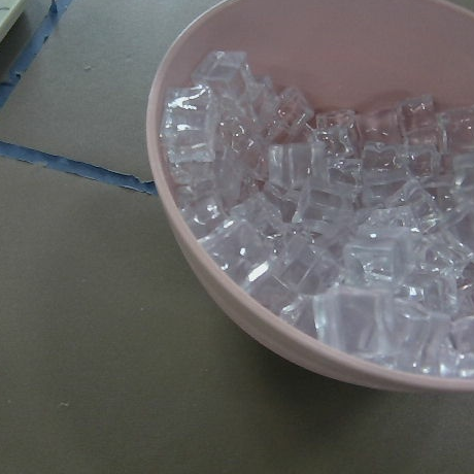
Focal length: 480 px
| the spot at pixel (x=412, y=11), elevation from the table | 8.9 cm. |
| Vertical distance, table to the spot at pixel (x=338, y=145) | 5.2 cm. |
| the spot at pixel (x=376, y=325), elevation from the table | 8.4 cm. |
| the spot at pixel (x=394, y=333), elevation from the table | 8.3 cm. |
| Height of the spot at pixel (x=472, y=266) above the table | 5.8 cm. |
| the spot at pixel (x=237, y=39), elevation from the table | 8.0 cm. |
